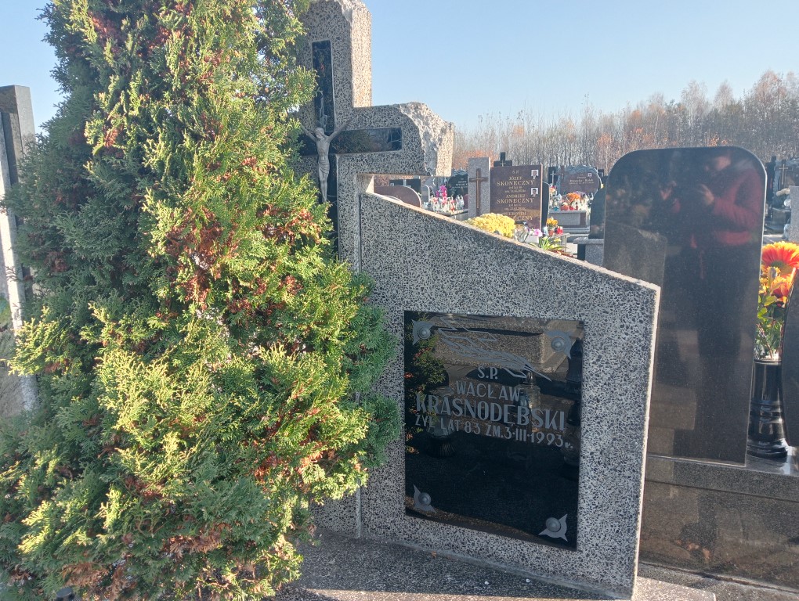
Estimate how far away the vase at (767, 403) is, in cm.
213.4
